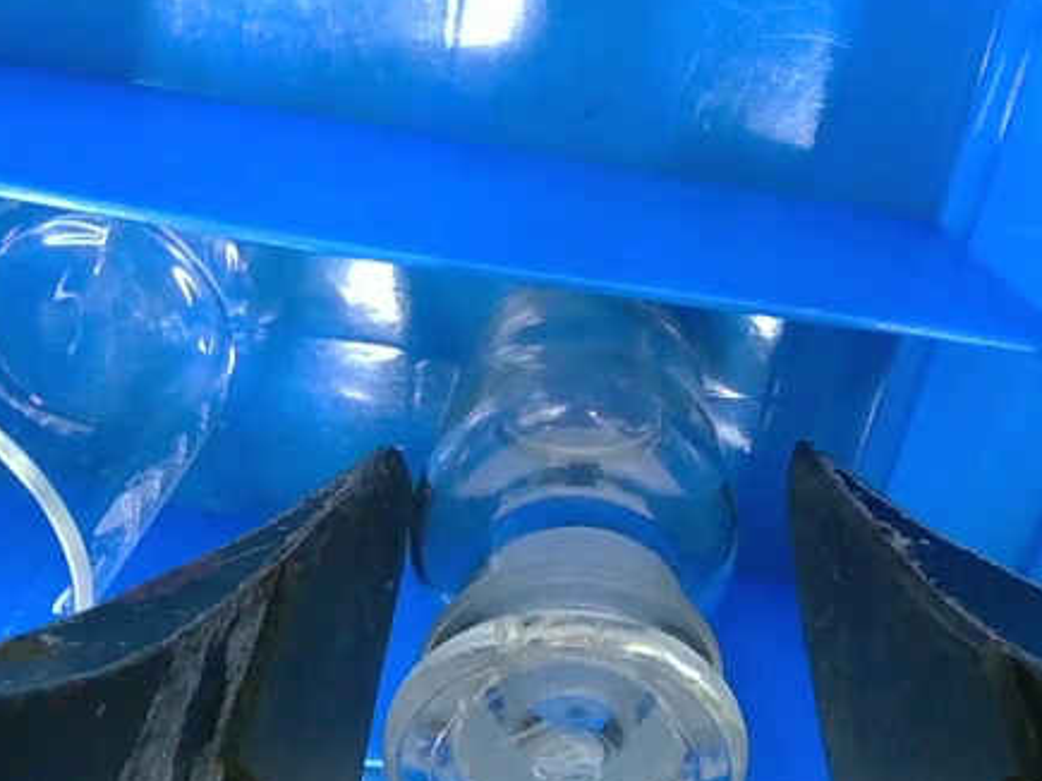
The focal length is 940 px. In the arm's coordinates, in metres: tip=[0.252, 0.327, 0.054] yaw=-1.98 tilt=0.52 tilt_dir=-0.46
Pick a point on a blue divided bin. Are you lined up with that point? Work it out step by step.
Blue divided bin: pixel (954, 77)
Spot straight below the gripper: (599, 470)
Gap right in the image ≈ 0.061 m
Gap up in the image ≈ 0.059 m
Image right, in the arm's axes = (cos(yaw), sin(yaw)) = (cos(-1.98), sin(-1.98)) = (-0.398, -0.917)
Image up, in the arm's axes = (-sin(yaw), cos(yaw)) = (0.917, -0.398)
Move = gap right * image right + gap up * image up = 0.061 * (-0.398, -0.917) + 0.059 * (0.917, -0.398) = (0.030, -0.079) m
Target = tip + move = (0.252, 0.327) + (0.030, -0.079) = (0.282, 0.248) m
Length of the move = sqrt(0.030^2 + (-0.079)^2) = 0.085 m
Lined up (within 0.02 m)? 0.085 >= 0.02, so no
